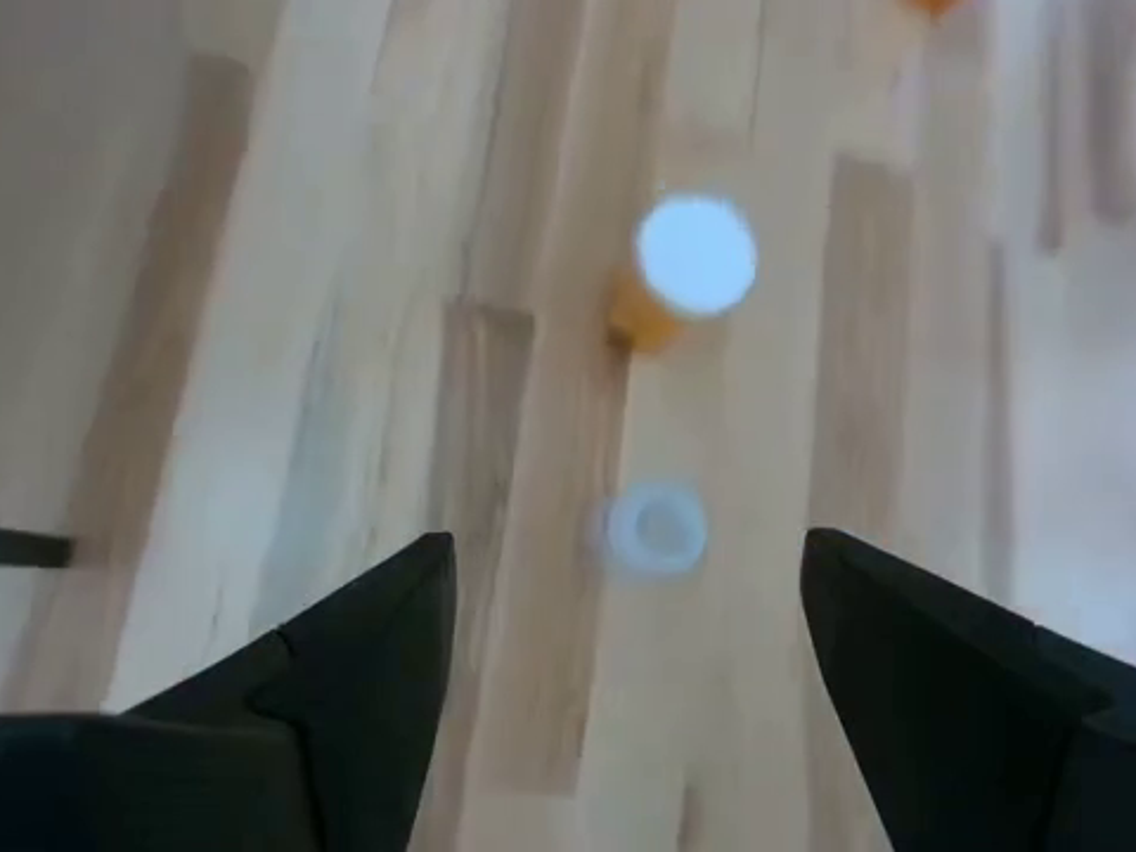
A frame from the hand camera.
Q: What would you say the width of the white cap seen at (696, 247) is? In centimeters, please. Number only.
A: 4.5
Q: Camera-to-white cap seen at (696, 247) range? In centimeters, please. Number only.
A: 27.8
